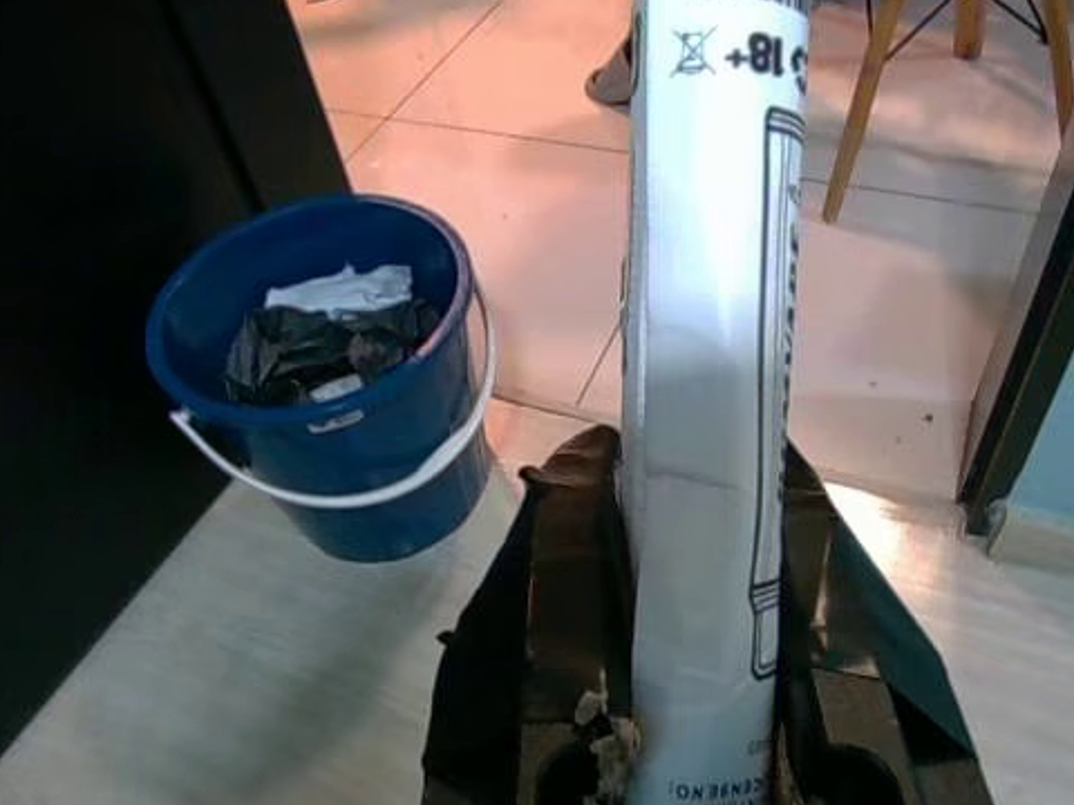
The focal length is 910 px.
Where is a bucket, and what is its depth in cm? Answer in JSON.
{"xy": [379, 470], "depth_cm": 80.0}
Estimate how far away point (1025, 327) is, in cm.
73.3
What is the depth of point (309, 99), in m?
1.017
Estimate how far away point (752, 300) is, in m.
0.067
